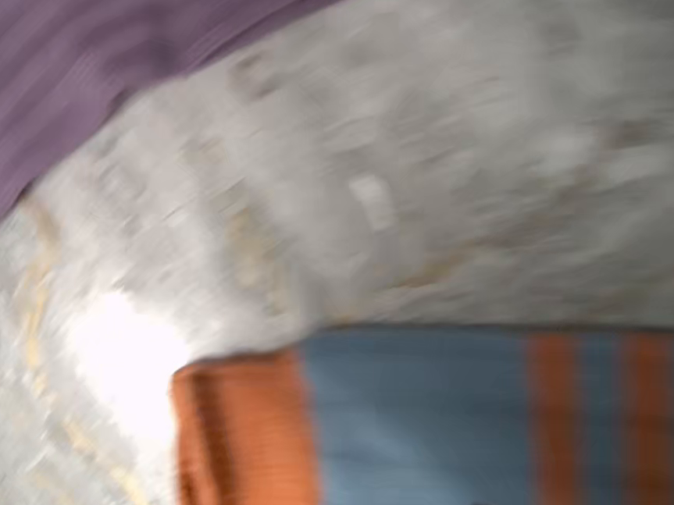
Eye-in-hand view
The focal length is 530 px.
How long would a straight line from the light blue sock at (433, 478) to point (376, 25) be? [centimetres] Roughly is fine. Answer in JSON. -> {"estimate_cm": 12}
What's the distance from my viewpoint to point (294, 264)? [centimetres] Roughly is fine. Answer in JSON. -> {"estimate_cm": 16}
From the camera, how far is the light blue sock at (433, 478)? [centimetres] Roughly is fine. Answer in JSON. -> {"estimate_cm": 15}
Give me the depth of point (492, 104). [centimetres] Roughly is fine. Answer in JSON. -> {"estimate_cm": 15}
